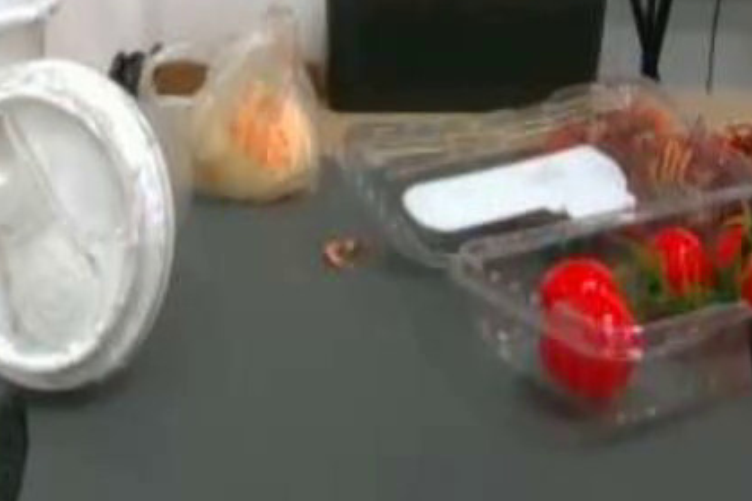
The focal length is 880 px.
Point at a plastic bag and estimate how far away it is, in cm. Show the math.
Position in the image: (253, 119)
Opposite edges: (194, 108), (314, 101)
Apparent size = sqrt((314 - 194)^2 + (108 - 101)^2) = 120 px
Physical size ≈ 7.2 cm
Distance = focal length * physical size / apparent size = 880 * 7.2 / 120 = 52.8 cm
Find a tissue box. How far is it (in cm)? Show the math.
Position in the image: (410, 47)
Opposite edges: (327, 48), (600, 48)
Apparent size = 600 - 327 = 273 px
Physical size ≈ 22.7 cm
Distance = focal length * physical size / apparent size = 880 * 22.7 / 273 = 73.2 cm
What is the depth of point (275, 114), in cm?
50.7
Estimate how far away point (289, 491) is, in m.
0.274
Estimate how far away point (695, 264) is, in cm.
36.5
